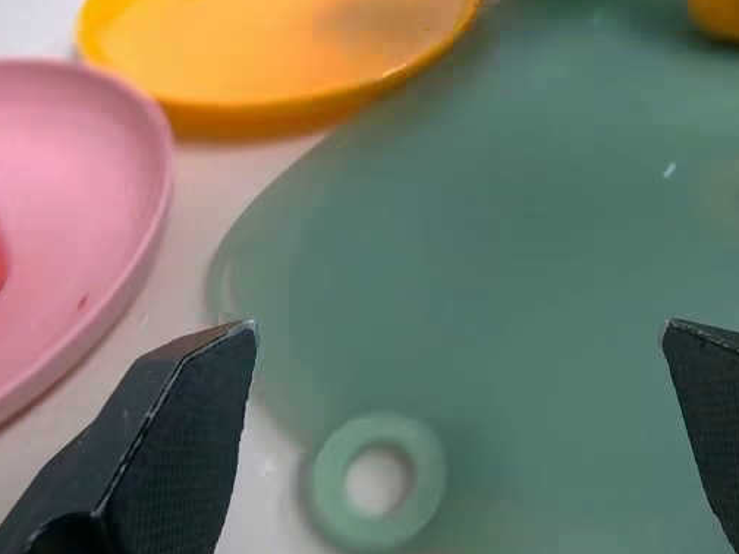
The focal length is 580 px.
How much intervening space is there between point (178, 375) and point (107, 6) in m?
0.303

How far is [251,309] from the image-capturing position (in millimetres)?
187

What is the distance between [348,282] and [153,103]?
11.0cm

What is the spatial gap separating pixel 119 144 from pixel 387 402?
0.161 metres

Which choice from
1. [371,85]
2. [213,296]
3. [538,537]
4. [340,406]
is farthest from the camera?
[371,85]

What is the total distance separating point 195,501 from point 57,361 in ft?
0.378

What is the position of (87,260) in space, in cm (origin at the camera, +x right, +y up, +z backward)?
(-9.8, 0.6, -20.6)

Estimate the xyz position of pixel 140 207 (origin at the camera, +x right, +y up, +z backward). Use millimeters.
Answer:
(-84, 25, -217)

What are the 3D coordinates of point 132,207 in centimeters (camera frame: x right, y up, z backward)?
(-8.7, 2.6, -21.8)

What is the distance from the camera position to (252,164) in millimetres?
237

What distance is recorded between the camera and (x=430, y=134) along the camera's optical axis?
234 millimetres

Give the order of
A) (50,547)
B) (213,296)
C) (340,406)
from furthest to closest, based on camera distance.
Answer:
1. (213,296)
2. (340,406)
3. (50,547)

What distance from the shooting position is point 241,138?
0.814 feet

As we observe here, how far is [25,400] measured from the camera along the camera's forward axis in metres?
0.168

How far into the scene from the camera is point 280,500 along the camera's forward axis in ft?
0.485

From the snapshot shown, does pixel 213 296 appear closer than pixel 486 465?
No

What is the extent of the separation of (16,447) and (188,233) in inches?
3.41

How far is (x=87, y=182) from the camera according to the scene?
9.15 inches

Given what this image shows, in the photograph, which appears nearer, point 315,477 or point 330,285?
point 315,477

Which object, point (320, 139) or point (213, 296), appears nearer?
point (213, 296)

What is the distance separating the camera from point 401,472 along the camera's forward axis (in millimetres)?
147

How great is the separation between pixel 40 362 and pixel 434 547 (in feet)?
0.385

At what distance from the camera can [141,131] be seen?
23.3 centimetres
